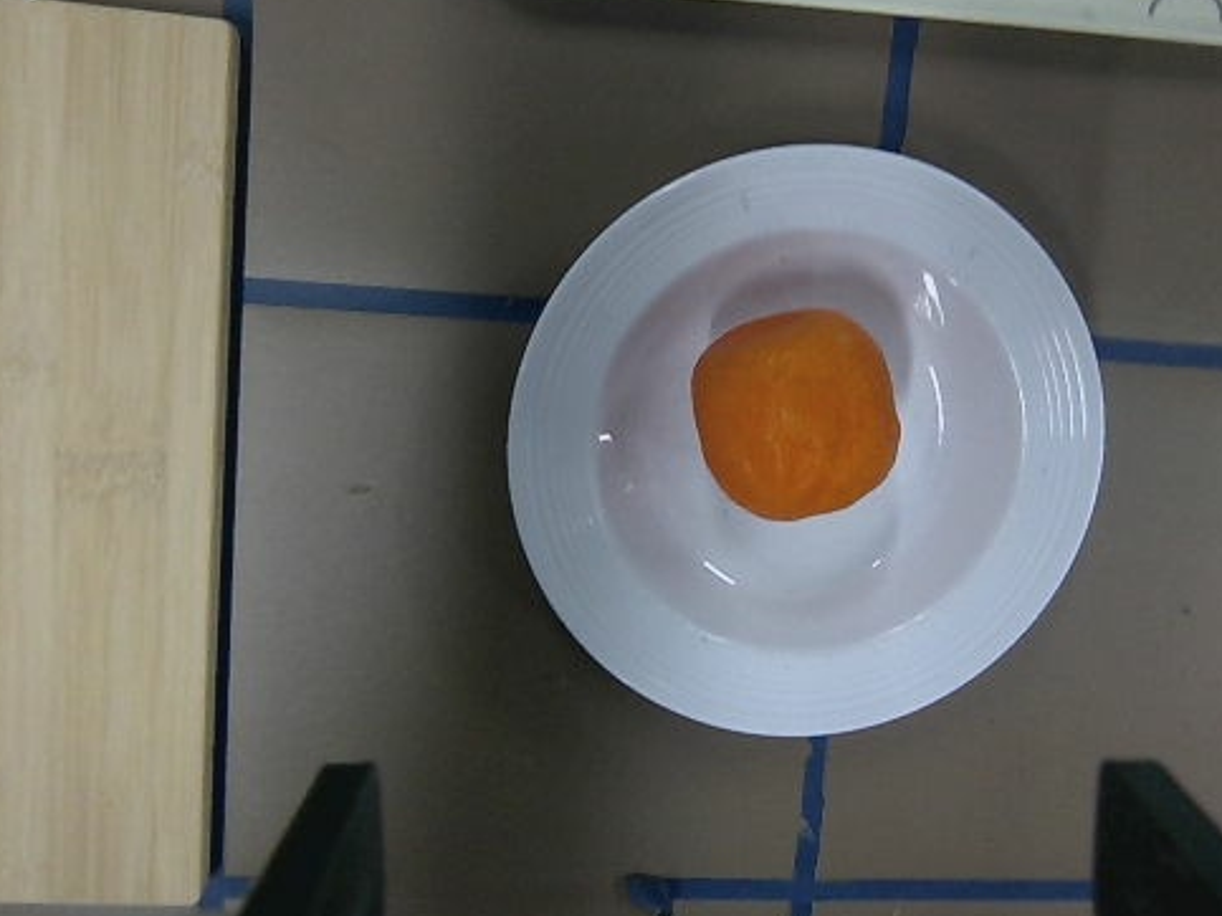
1. Would turning the camera to the right make the orange at (795, 416) drift toward the edge of the frame?
a. yes b. no
b. no
2. Claim one: the orange at (795, 416) is longer than the plate at (828, 621). Claim two: the orange at (795, 416) is shorter than the plate at (828, 621). Which one can be rejected, claim one or claim two?
a. claim one b. claim two
a. claim one
